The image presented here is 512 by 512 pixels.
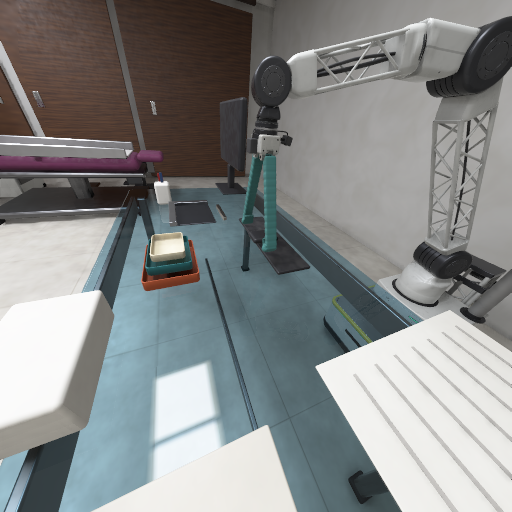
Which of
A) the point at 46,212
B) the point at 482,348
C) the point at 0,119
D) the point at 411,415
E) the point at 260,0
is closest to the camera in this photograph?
the point at 411,415

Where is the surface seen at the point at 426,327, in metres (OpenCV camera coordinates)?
(0.445, 0.187, 0.494)

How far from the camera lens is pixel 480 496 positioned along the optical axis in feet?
0.86

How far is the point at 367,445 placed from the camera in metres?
0.30

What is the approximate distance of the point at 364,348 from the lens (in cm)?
43.1

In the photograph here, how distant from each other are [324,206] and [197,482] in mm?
3184

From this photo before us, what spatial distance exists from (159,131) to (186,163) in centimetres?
71.9

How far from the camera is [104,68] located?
3065 mm

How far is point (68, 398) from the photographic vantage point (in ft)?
0.84

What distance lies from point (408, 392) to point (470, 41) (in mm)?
772

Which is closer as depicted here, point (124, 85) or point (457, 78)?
point (457, 78)

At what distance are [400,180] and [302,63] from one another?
2.08 meters

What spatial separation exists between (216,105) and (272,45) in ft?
5.05

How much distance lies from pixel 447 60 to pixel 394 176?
1.89m

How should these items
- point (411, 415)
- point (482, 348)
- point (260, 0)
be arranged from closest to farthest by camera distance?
1. point (411, 415)
2. point (482, 348)
3. point (260, 0)

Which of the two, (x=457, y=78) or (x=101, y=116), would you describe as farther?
(x=101, y=116)

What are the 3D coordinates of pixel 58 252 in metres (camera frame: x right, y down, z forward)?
(-1.894, -0.034, 1.815)

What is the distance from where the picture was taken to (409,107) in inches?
70.15

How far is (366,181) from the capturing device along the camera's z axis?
2.29 meters

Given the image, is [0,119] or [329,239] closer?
[329,239]

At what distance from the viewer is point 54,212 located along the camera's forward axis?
7.352 ft

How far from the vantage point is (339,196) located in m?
2.70

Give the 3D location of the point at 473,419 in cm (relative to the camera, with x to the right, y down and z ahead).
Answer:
(38.6, 29.0, 33.6)
